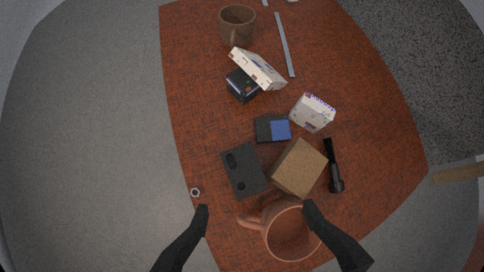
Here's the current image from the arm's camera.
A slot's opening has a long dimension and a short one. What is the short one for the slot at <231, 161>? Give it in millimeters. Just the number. 12
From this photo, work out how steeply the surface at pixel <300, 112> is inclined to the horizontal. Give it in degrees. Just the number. 90
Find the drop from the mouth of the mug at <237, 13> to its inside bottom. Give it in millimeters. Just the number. 66
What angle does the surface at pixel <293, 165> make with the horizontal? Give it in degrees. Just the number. 0
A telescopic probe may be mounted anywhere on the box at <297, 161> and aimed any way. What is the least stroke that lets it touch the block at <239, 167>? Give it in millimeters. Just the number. 8
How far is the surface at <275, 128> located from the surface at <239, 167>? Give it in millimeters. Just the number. 101
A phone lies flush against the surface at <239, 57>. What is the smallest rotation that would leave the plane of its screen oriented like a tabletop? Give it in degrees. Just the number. 43
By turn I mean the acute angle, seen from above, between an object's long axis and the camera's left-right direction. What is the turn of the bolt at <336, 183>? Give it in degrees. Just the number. 81
